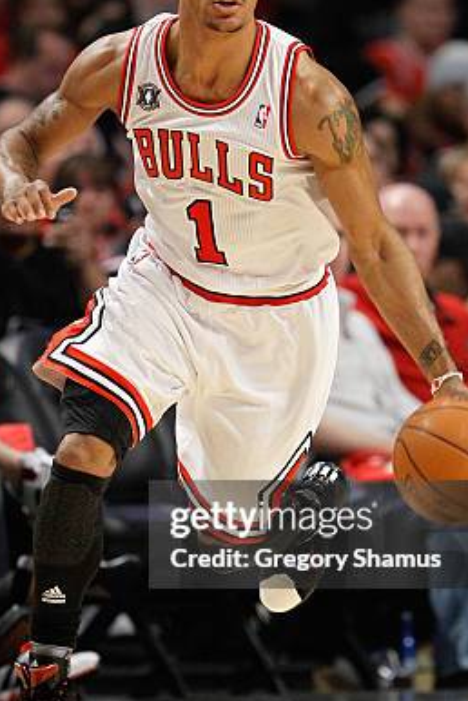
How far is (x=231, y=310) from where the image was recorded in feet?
34.8

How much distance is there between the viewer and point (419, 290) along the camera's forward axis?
410 inches

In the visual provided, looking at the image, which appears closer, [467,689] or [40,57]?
[467,689]

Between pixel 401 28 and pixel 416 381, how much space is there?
24.2 feet

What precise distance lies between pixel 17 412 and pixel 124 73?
4.32 m

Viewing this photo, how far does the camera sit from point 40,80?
19828mm

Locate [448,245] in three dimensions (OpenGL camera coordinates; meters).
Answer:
(0.95, 0.46, -18.25)

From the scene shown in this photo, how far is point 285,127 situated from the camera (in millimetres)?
10242

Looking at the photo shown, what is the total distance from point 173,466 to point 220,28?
5.05m

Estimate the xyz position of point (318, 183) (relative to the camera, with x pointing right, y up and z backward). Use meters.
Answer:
(0.22, 0.43, -10.62)

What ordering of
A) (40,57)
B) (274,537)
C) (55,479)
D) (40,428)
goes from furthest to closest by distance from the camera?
(40,57) > (40,428) > (274,537) > (55,479)

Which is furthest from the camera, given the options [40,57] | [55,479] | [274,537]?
[40,57]

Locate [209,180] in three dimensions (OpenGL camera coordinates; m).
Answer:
(-0.06, 0.43, -10.35)

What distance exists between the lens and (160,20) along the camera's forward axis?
416 inches

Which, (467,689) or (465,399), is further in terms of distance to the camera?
(467,689)

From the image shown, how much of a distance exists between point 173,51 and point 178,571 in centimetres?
420

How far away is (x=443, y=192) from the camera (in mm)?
19500

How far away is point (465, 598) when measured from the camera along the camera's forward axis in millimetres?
15071

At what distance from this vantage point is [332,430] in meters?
15.3

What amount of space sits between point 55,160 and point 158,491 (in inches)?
119

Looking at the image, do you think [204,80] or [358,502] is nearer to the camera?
[204,80]

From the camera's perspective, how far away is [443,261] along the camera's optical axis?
17.9 meters

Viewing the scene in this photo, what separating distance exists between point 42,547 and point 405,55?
518 inches
